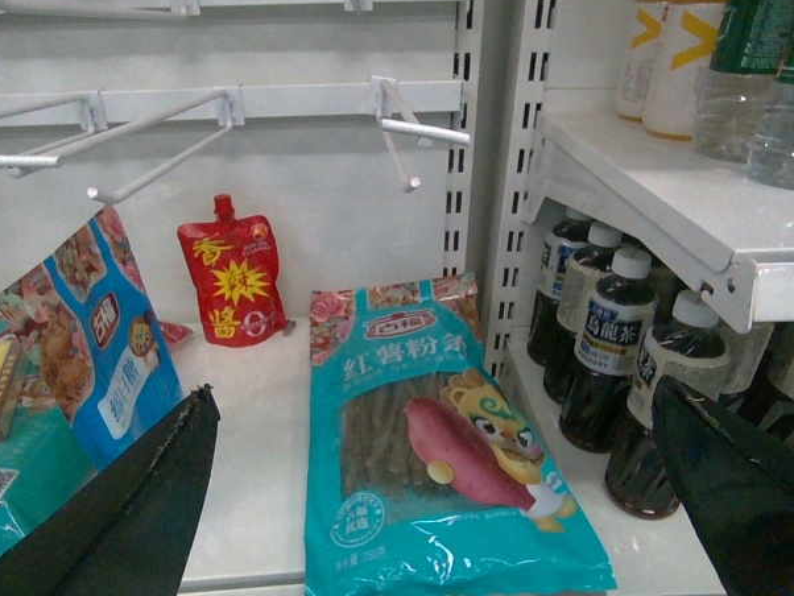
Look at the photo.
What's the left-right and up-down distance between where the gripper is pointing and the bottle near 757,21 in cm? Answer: 24.2cm to the right, 4.7cm up.
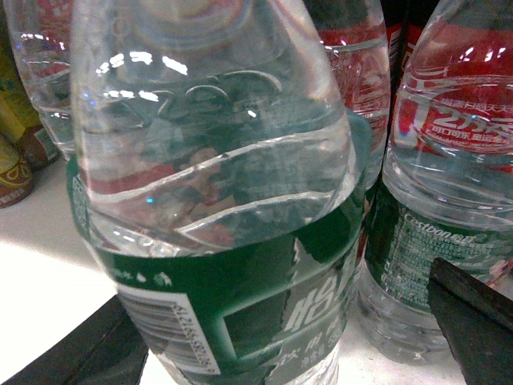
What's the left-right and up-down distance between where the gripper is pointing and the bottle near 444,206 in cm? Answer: 5.7cm to the right, 1.0cm up.
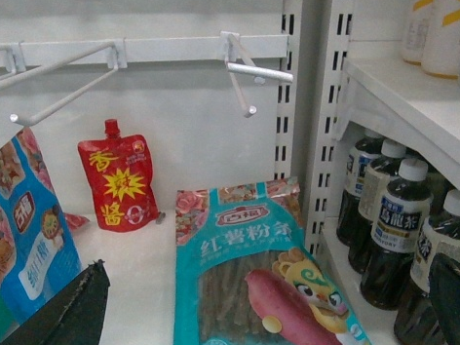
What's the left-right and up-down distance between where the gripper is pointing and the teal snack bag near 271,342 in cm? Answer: 3.2cm to the right, 24.4cm down.
